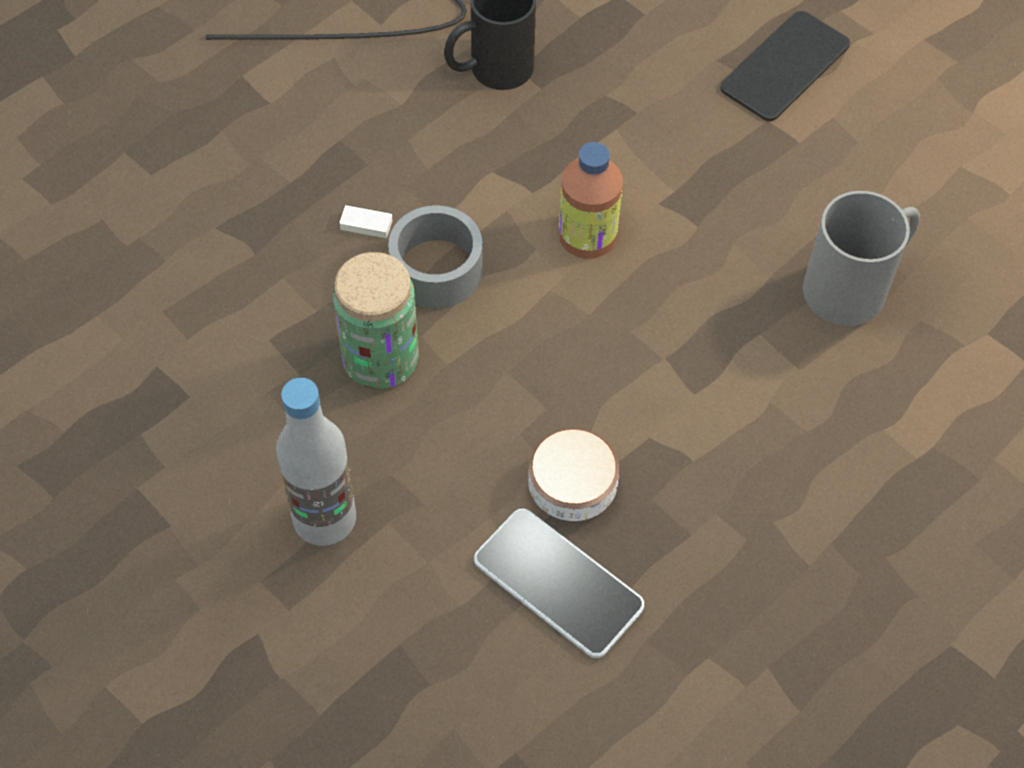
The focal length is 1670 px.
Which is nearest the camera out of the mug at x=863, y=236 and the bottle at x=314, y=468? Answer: That's the bottle.
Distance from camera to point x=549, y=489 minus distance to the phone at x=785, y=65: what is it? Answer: My estimate is -0.30 meters.
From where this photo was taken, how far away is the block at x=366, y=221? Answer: Depth: 1.73 meters.
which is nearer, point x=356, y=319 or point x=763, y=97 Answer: point x=356, y=319
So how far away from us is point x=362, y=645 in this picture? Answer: That's 1.51 meters.
